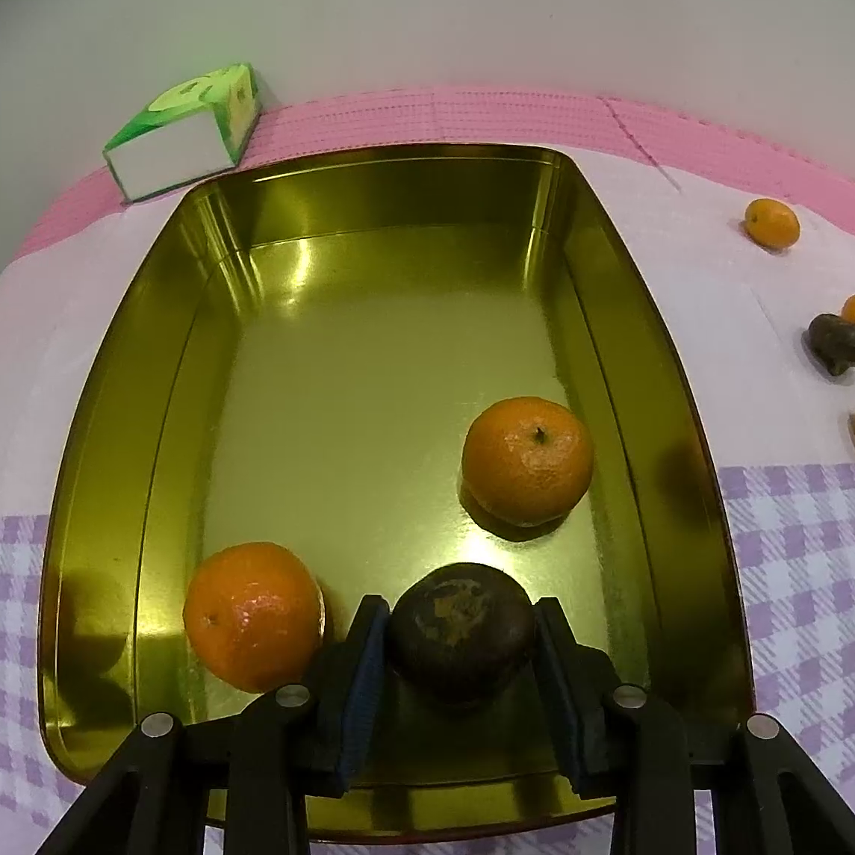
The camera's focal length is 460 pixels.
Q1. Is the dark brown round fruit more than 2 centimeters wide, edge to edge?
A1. yes

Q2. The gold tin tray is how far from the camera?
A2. 12 centimeters

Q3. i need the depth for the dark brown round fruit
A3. 10 centimeters

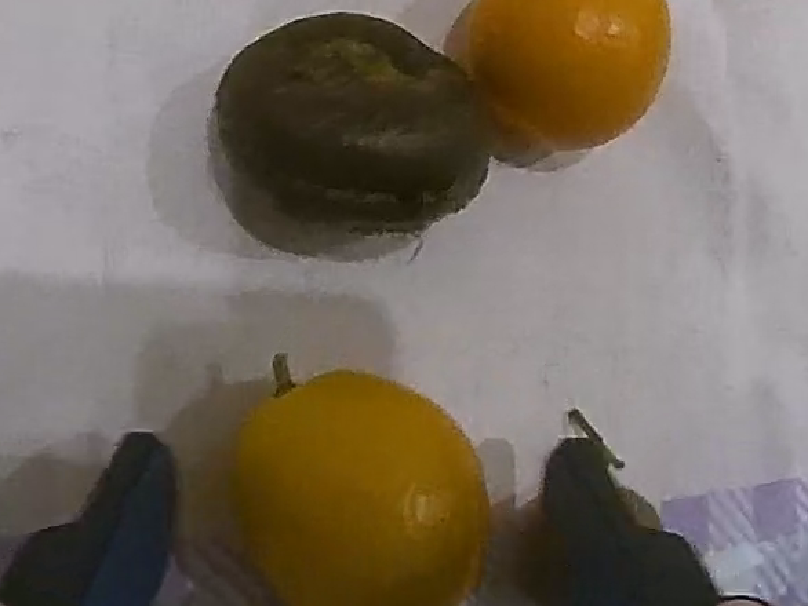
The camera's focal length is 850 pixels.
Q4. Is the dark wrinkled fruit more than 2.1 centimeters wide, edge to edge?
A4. yes

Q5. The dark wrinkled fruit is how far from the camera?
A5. 12 centimeters

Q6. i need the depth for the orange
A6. 11 centimeters

